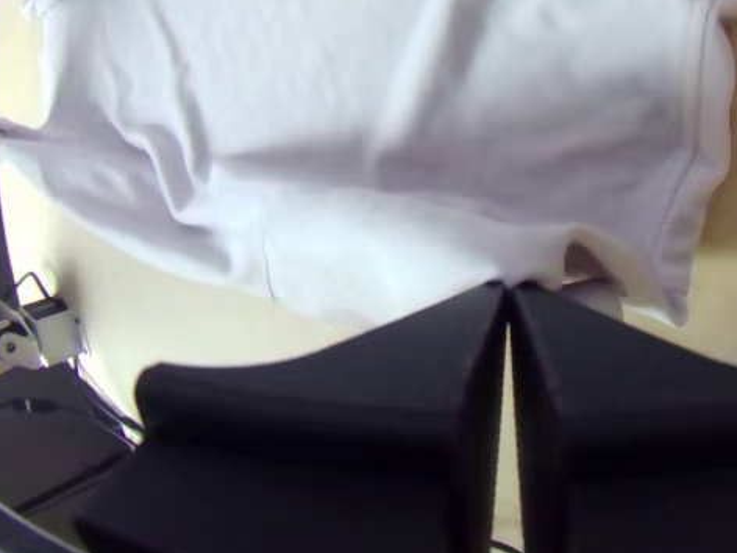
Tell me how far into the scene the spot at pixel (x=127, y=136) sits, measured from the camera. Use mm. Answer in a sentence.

The spot at pixel (x=127, y=136) sits 369 mm from the camera.

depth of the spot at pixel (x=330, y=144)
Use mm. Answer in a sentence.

The estimated depth of the spot at pixel (x=330, y=144) from the camera is 256 mm.

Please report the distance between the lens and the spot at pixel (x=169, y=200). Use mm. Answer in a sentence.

Along the camera's viewing axis, the spot at pixel (x=169, y=200) is 340 mm out.

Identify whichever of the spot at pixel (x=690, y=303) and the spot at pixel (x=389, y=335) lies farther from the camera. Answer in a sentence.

Of the spot at pixel (x=690, y=303) and the spot at pixel (x=389, y=335), the camera is farther from the spot at pixel (x=690, y=303).

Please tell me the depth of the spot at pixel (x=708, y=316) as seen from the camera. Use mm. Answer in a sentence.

The camera is separated from the spot at pixel (x=708, y=316) by 188 mm.

